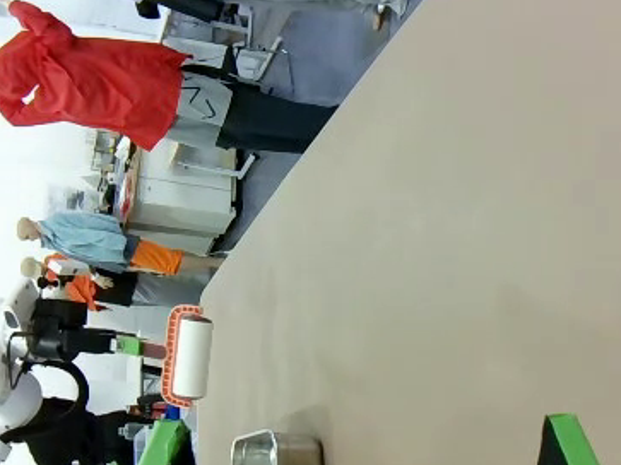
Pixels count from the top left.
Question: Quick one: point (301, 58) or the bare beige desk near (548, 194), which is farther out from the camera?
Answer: Point (301, 58).

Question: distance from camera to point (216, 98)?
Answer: 247cm.

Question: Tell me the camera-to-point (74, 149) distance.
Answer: 494cm.

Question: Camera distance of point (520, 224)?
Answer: 38cm.

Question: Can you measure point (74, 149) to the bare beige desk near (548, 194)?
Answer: 510cm.

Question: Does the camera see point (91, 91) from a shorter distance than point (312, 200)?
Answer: No.

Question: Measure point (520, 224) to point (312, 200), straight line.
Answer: 39cm.

